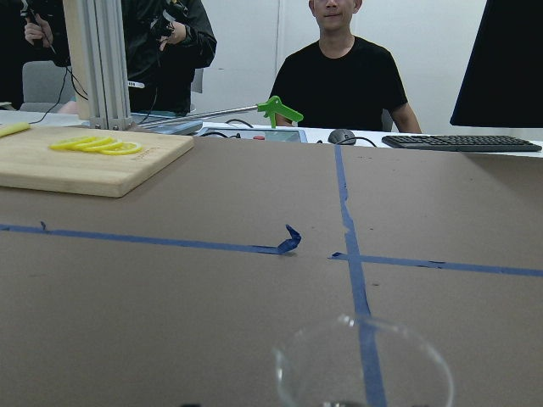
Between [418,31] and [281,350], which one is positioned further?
[418,31]

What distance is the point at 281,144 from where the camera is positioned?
0.673 meters

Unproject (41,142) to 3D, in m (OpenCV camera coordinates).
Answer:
(-0.326, -0.085, 0.553)

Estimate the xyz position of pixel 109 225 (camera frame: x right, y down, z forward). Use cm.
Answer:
(-14.8, 2.1, 35.6)

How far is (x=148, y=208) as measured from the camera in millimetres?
395

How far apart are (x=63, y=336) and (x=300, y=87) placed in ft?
5.011

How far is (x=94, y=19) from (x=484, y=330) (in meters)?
0.676

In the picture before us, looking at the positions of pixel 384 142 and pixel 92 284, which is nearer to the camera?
pixel 92 284

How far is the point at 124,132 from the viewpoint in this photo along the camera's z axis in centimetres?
63.2

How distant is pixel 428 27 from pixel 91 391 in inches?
103.84

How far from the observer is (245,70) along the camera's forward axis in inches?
99.00

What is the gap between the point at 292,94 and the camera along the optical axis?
164.5 cm

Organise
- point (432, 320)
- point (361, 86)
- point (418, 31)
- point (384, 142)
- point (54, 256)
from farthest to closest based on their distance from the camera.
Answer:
point (418, 31)
point (361, 86)
point (384, 142)
point (54, 256)
point (432, 320)

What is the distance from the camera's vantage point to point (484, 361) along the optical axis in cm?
21.5

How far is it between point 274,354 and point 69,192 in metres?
0.316

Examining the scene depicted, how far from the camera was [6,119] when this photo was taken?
4.240 ft

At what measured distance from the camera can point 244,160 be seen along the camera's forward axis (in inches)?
22.41

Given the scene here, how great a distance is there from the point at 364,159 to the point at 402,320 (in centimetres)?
38.5

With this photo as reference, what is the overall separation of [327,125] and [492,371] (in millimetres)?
1493

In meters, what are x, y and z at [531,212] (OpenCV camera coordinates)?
(0.282, 0.011, 0.426)

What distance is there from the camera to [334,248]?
0.331 m

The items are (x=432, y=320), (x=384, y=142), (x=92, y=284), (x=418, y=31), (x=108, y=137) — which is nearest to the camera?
(x=432, y=320)

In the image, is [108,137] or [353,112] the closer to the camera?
[108,137]
